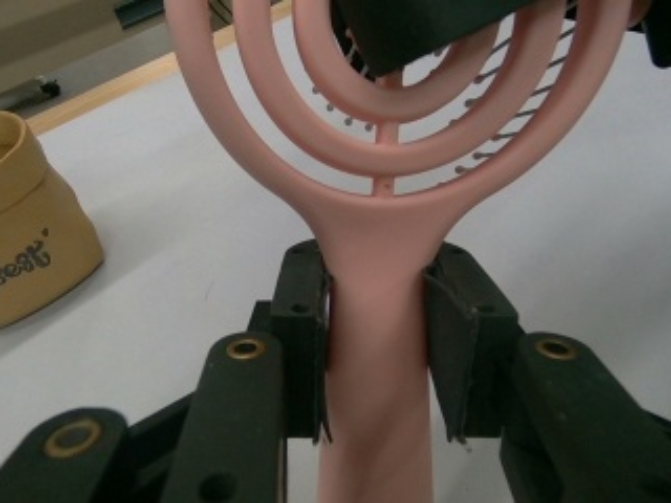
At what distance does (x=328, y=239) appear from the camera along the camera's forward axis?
85mm

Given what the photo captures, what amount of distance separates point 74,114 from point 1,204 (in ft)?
0.908

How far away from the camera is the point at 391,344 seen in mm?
89

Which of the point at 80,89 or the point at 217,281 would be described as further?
the point at 80,89

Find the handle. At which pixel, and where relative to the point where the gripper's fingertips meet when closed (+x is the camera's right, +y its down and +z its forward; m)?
(378,346), offset (0.001, 0.011, -0.025)

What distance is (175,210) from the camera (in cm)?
27.4

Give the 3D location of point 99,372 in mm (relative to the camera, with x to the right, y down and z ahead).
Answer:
(-107, 55, 203)

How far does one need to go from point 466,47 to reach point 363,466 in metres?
0.078

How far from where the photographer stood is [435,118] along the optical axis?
0.304m

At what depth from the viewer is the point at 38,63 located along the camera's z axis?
48.72 inches

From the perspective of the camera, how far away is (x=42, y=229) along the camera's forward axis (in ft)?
0.692

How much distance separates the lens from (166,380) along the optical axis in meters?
0.196

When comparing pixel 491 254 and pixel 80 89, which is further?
pixel 80 89

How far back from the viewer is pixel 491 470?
0.156m

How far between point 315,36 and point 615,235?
0.653ft

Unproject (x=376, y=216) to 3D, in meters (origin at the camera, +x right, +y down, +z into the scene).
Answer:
(0.007, -0.006, 0.081)

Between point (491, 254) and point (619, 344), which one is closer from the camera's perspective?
point (619, 344)

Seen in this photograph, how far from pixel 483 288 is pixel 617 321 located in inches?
5.48
